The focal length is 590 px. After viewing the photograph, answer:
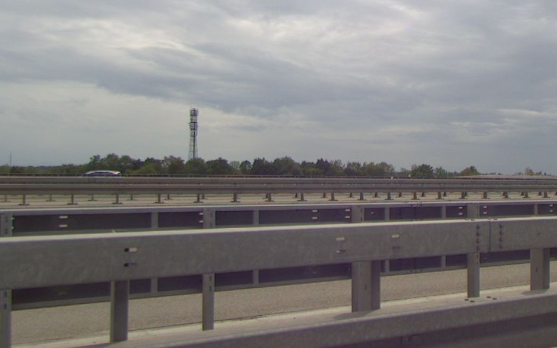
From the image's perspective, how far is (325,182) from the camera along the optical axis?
22.9m

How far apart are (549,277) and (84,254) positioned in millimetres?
6917

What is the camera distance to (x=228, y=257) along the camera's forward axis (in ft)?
30.7

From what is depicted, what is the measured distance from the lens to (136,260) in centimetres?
903

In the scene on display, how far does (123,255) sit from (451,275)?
16.4ft

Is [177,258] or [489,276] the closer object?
[489,276]

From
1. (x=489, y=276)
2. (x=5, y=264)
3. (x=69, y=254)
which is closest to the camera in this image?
(x=489, y=276)

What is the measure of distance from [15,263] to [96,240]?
7.01 meters

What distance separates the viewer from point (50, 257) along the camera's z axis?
31.0 ft

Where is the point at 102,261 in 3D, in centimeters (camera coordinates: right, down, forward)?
(-253, 123, 910)

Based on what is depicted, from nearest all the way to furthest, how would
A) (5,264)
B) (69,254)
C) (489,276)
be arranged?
(489,276) < (5,264) < (69,254)

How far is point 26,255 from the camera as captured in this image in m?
9.52

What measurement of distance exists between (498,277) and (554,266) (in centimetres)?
141

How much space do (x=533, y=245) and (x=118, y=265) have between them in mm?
6579

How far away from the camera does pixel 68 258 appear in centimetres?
935

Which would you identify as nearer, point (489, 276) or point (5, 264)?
point (489, 276)

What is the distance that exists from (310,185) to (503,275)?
15.0 meters

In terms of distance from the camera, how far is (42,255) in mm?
9713

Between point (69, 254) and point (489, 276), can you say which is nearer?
point (489, 276)

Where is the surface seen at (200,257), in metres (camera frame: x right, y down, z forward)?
(-1.18, 1.25, 9.48)

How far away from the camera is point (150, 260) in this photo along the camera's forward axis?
9.11 m

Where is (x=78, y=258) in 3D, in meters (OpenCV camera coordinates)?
(-2.97, 1.23, 9.45)

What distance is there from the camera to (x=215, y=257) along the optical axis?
924 centimetres
